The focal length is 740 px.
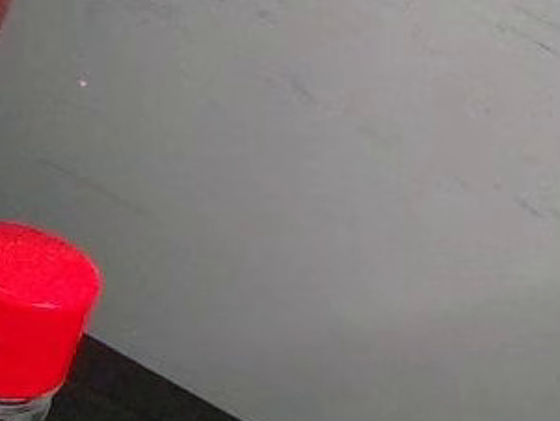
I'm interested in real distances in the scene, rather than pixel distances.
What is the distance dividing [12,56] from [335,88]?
0.314m

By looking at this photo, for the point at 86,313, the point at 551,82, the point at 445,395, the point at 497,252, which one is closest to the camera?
the point at 86,313

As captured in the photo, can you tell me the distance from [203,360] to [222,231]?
14.0 cm

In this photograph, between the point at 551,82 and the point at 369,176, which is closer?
the point at 551,82

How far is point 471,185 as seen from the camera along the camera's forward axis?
64.8 centimetres

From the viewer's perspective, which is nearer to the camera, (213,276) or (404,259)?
(404,259)

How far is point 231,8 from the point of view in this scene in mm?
654

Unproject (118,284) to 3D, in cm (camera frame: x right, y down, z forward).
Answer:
(-16.3, 7.4, 74.9)

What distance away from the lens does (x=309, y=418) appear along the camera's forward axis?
2.433 ft

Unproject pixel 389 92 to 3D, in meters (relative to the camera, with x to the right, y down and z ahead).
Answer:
(0.097, -0.104, 0.643)

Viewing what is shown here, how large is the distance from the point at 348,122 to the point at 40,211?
0.326 metres

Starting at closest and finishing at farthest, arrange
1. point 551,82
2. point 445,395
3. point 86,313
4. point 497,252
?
point 86,313 → point 551,82 → point 497,252 → point 445,395

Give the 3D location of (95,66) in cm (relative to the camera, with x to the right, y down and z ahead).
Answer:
(-17.2, -13.5, 69.5)

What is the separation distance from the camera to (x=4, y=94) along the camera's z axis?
2.371 ft

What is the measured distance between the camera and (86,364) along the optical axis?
0.401 meters

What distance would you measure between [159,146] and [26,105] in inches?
5.44

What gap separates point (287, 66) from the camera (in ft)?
2.153

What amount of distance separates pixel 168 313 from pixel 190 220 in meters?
0.103

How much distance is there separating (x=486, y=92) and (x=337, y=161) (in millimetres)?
144

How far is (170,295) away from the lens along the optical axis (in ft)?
2.427

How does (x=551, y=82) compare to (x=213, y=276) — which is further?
(x=213, y=276)

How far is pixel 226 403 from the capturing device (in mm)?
758

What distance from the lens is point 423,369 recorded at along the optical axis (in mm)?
701
